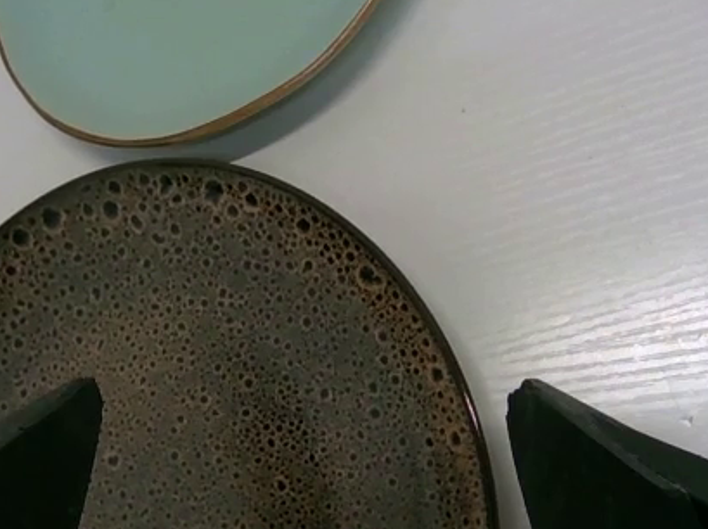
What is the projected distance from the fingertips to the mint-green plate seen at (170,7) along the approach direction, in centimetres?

18.6

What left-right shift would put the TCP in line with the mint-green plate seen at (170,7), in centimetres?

left 5.4

